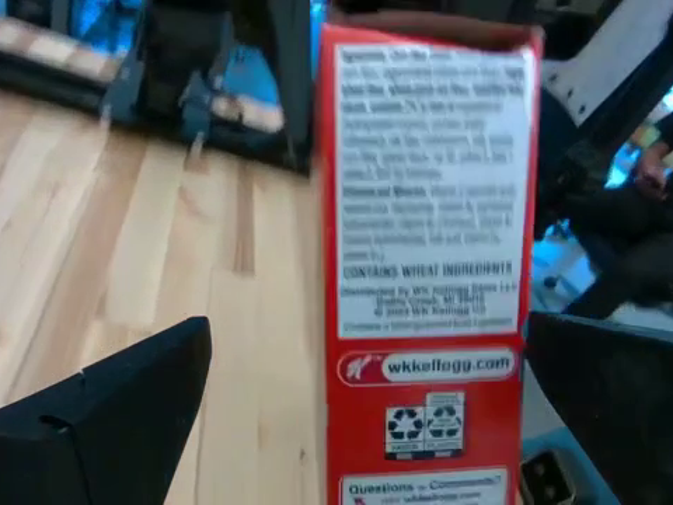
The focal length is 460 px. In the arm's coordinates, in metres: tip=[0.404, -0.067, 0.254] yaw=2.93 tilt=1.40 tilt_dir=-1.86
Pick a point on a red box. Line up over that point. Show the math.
Red box: pixel (428, 104)
Going straight down, the gripper lands at: (355, 356)
Gap right in the picture: about -0.006 m (measured in the arm's xy plane; from this camera angle, the point appears right of the landing spot)
Gap up in the picture: about 0.024 m
Picture right, in the arm's axes = (cos(yaw), sin(yaw)) = (cos(2.93), sin(2.93)) = (-0.978, 0.210)
Picture up, in the arm's axes = (-sin(yaw), cos(yaw)) = (-0.210, -0.978)
Move = gap right * picture right + gap up * picture up = -0.006 * (-0.978, 0.210) + 0.024 * (-0.210, -0.978) = (0.001, -0.025) m
New position = tip + move = (0.404, -0.067) + (0.001, -0.025) = (0.405, -0.092) m
Distance to move = sqrt(0.001^2 + (-0.025)^2) = 0.025 m
Lined up before the move (within 0.02 m)? 0.025 >= 0.02, so no
